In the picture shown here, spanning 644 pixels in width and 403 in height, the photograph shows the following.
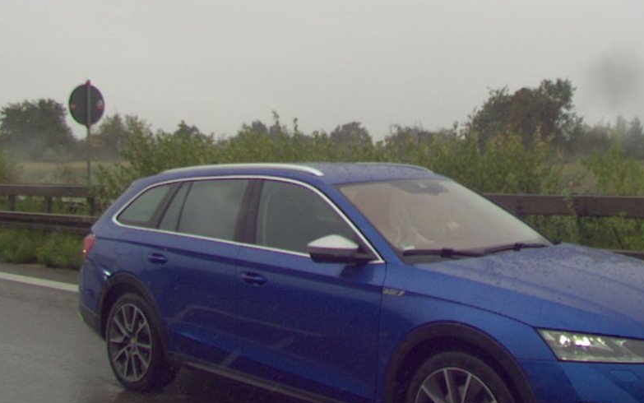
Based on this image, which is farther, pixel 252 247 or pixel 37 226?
pixel 37 226

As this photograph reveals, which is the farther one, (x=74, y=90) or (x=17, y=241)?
(x=74, y=90)

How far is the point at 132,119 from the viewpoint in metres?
12.0

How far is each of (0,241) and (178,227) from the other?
883 centimetres

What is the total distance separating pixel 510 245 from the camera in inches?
184

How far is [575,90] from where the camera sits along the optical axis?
76240 mm

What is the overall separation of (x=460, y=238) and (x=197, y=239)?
2314 mm

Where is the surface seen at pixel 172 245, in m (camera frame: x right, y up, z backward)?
(-0.93, -0.26, -5.25)

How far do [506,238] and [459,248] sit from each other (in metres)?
1.03

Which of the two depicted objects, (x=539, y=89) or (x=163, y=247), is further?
(x=539, y=89)

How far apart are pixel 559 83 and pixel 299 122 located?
71599 mm

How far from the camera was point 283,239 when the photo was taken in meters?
4.38

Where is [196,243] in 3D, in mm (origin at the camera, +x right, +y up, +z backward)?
(-753, -238, -5041)

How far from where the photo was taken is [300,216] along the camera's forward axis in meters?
4.53

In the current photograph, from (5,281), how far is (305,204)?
26.6ft

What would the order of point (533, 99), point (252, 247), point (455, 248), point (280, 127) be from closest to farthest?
1. point (455, 248)
2. point (252, 247)
3. point (280, 127)
4. point (533, 99)

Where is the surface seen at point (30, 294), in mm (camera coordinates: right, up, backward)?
(-3547, -1089, -10338)

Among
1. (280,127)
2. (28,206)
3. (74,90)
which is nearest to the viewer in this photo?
(280,127)

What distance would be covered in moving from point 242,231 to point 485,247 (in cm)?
162

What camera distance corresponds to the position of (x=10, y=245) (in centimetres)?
1378

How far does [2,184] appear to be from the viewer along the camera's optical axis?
54.3ft

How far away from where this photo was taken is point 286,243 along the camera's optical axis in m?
4.34

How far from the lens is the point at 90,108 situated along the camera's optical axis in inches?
603
